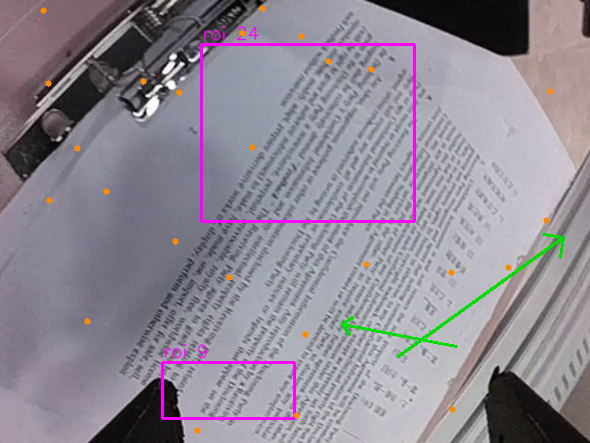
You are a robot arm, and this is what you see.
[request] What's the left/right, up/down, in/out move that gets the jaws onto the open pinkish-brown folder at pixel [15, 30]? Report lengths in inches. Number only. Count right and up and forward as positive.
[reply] [-4.0, +2.8, +2.8]
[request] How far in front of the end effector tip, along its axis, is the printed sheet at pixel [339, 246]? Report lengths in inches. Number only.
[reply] 3.6
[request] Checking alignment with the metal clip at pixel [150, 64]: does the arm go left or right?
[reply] left
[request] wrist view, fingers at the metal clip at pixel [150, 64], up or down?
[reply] up
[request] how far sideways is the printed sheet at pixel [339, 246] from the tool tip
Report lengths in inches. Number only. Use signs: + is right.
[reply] +0.2
